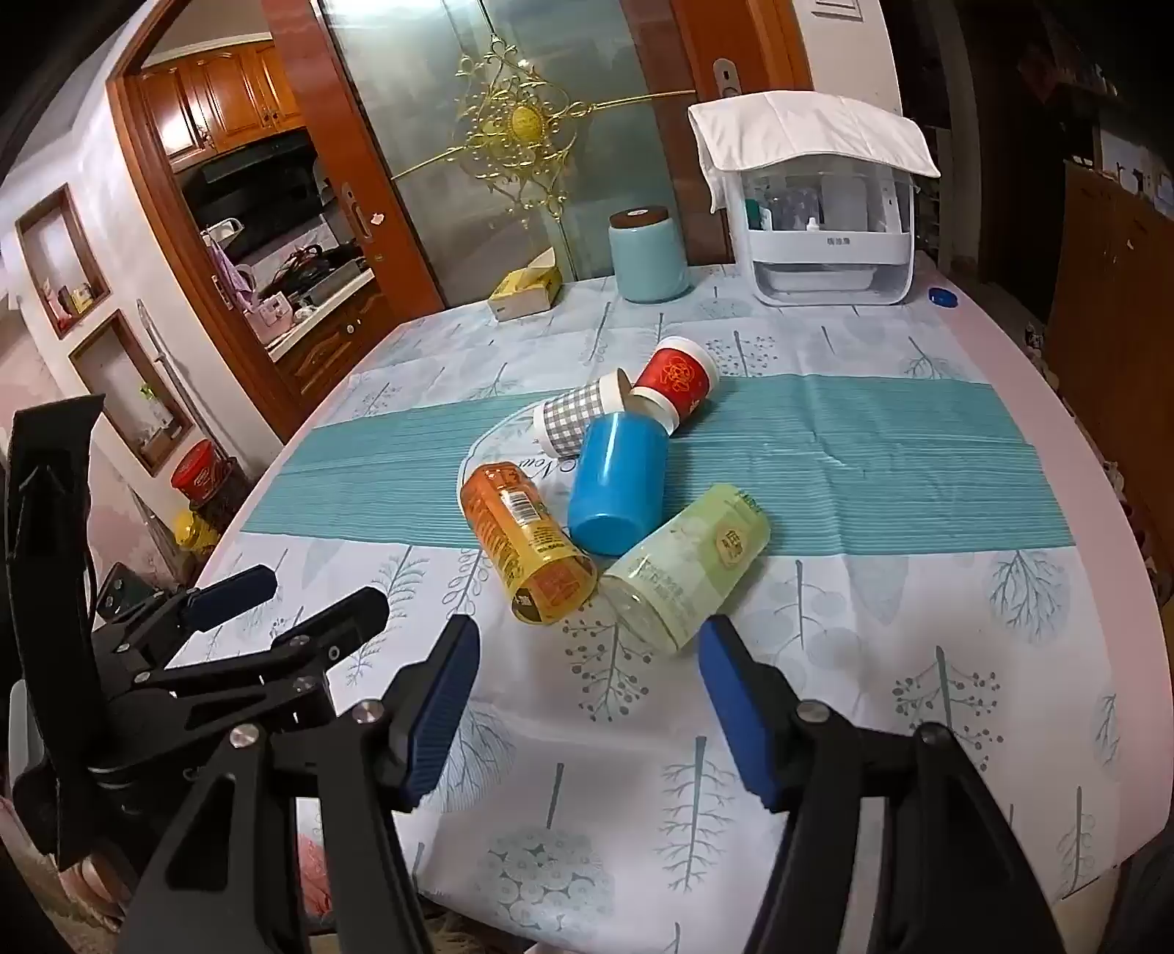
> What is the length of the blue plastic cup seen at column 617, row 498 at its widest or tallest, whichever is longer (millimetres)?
111 millimetres
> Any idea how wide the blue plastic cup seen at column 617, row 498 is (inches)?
2.5 inches
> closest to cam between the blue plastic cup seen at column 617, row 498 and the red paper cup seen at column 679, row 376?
the blue plastic cup
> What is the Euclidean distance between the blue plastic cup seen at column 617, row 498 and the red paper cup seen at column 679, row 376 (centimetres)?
14.6 centimetres
